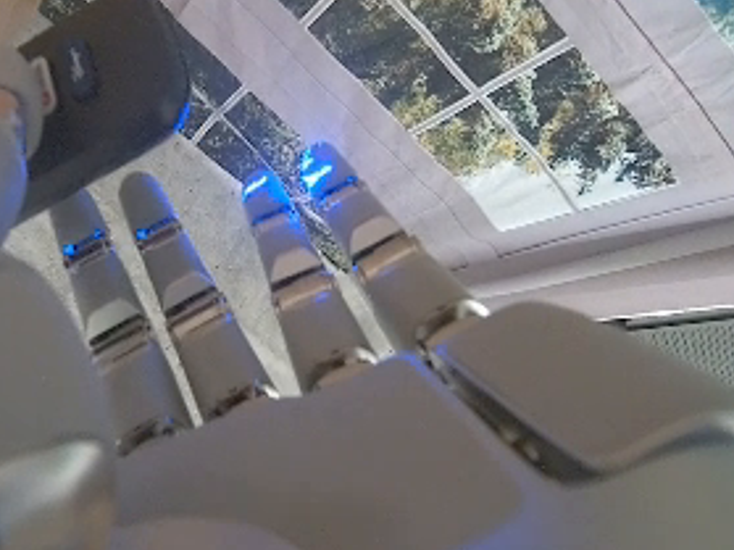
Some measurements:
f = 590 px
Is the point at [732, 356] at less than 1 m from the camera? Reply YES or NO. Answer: NO.
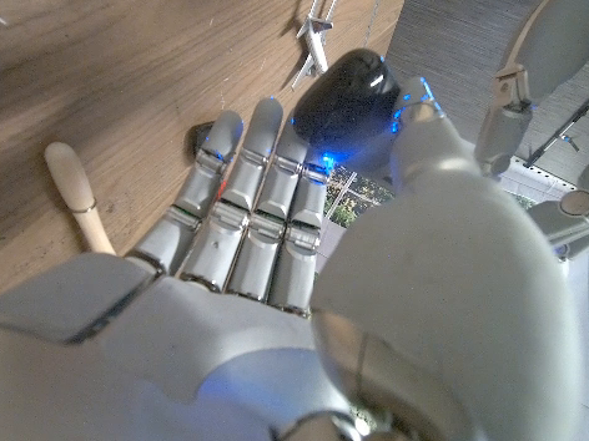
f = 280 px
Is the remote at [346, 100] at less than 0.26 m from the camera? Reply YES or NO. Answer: YES.
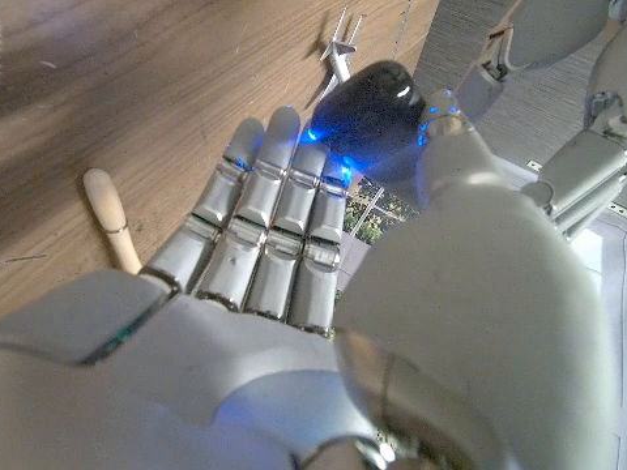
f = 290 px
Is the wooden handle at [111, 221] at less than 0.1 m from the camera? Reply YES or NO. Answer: NO.
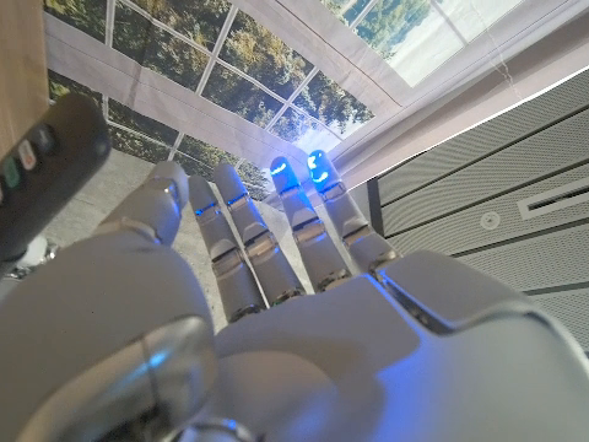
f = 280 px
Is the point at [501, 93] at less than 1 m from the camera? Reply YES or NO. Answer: YES.
